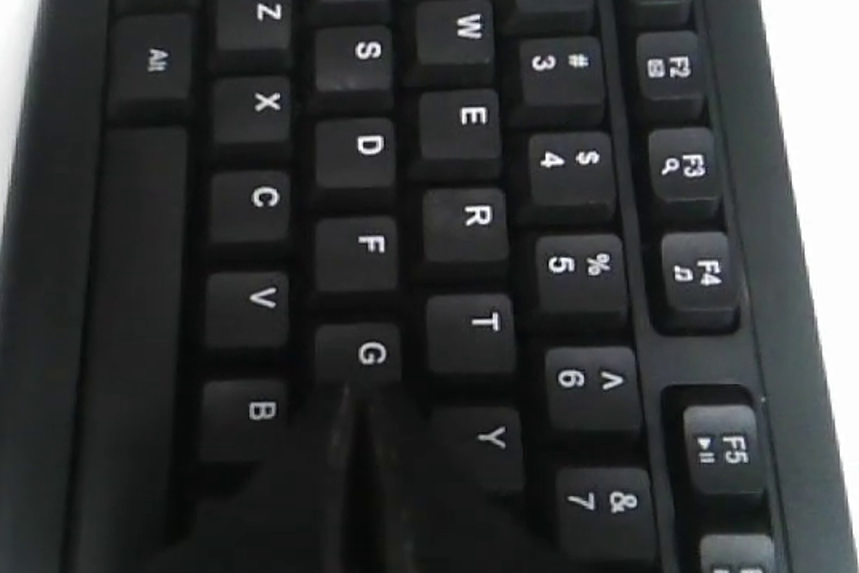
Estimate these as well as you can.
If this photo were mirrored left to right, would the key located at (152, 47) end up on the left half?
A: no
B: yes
A

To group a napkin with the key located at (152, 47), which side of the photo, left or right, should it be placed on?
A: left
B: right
A

